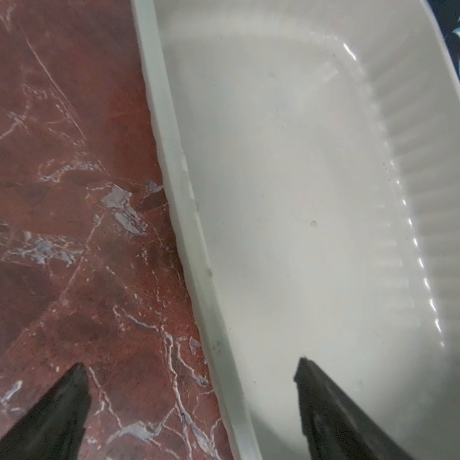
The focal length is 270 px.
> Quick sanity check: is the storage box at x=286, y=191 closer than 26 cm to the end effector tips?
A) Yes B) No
A
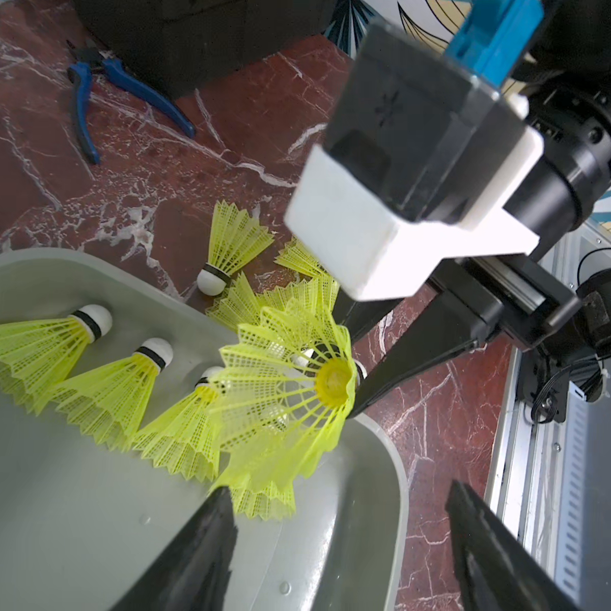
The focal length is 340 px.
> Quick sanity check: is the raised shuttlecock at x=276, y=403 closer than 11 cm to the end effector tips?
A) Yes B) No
A
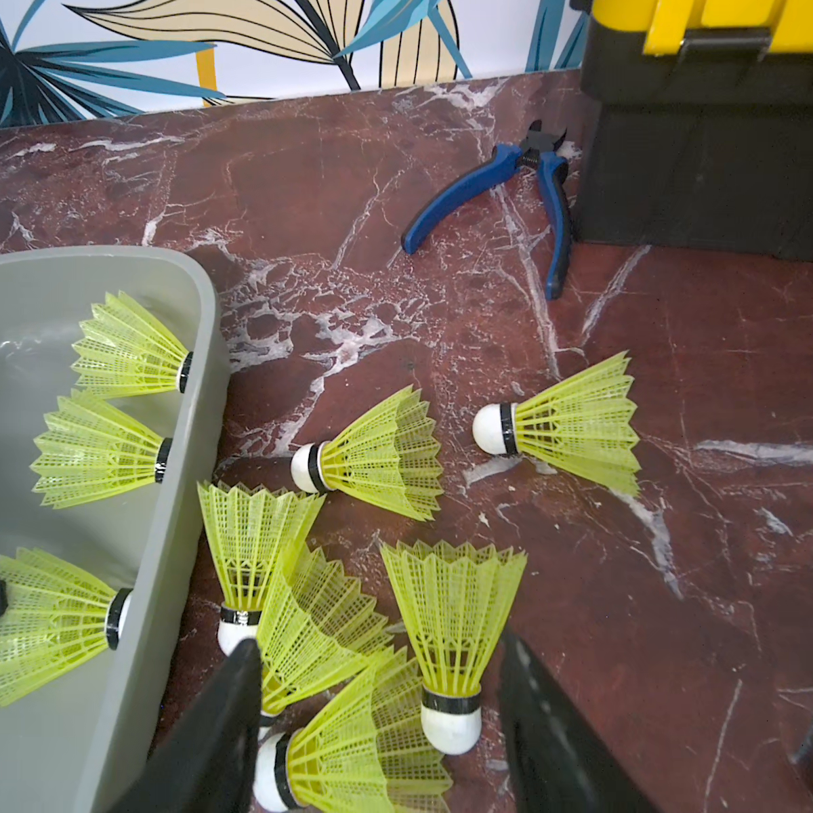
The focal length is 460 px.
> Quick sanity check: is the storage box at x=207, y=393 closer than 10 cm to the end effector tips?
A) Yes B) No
B
